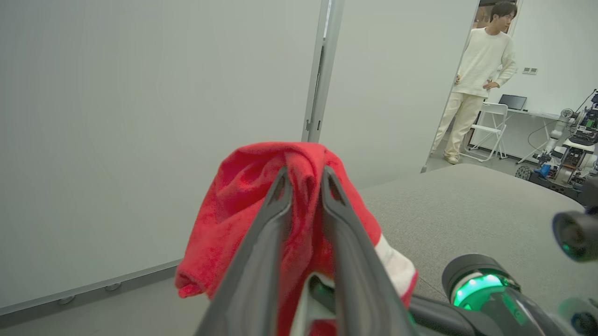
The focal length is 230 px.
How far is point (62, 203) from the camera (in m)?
0.446
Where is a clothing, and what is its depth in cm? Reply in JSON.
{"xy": [464, 105], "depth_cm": 246.2}
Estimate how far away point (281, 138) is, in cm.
72.0
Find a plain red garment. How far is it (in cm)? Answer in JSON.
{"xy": [245, 175], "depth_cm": 11.2}
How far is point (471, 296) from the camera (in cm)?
12.8
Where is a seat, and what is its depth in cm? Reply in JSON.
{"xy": [495, 110], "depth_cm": 257.8}
